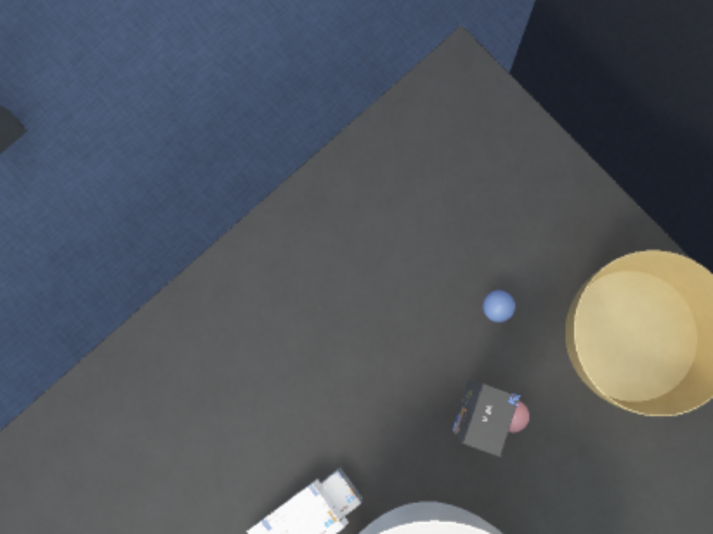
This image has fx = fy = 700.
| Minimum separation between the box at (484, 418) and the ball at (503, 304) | 79 millimetres |
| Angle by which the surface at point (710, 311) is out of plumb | 8 deg |
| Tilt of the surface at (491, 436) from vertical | 90 deg |
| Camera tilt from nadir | 9 deg |
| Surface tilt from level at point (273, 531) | 20 deg |
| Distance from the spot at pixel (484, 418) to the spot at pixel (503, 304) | 189 millimetres |
